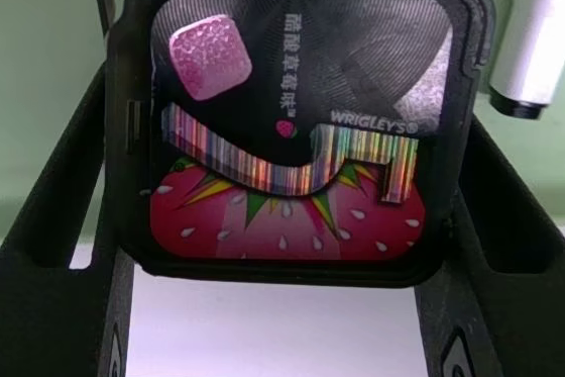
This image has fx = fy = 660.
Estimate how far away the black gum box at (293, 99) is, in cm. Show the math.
Real size ≈ 5.0 cm
Endpoints: (107, 89), (471, 110)
Size in the image = √((471 − 107)² + (110 − 89)²) = 365 px
Distance from the camera = focal length × real size / size in the image = 660 × 5.0 / 365 = 9.0 cm
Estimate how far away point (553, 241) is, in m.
0.091
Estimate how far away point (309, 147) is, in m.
0.091
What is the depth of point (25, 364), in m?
0.075
